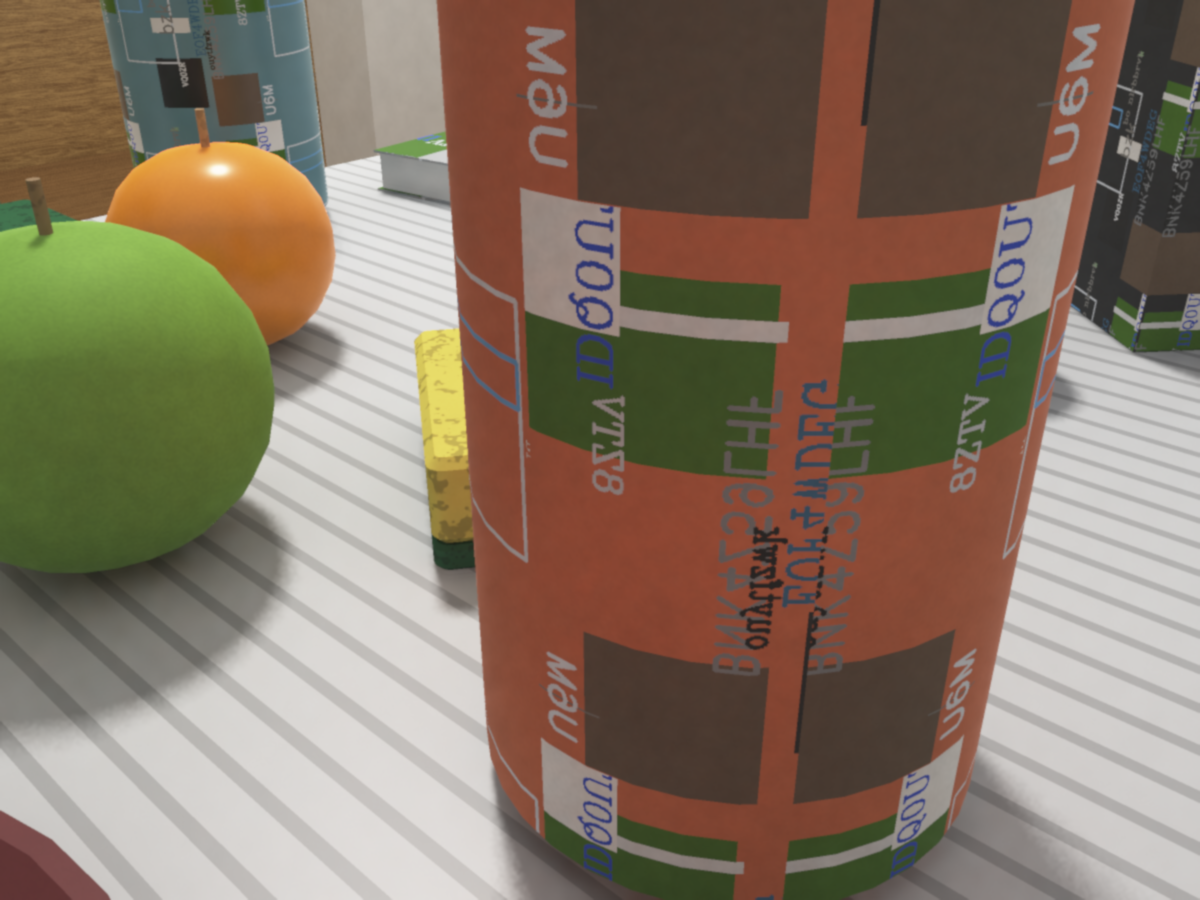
The z-distance from the camera to the point at <263, 120> is 0.40 m.
The z-distance from the camera to the point at <784, 458> is 0.11 m.
The z-distance from the camera to the point at <875, 770> is 0.14 m.
The z-distance from the camera to the point at <569, 744> is 0.14 m.
The z-distance from the camera to the point at <18, 94> is 3.40 m.
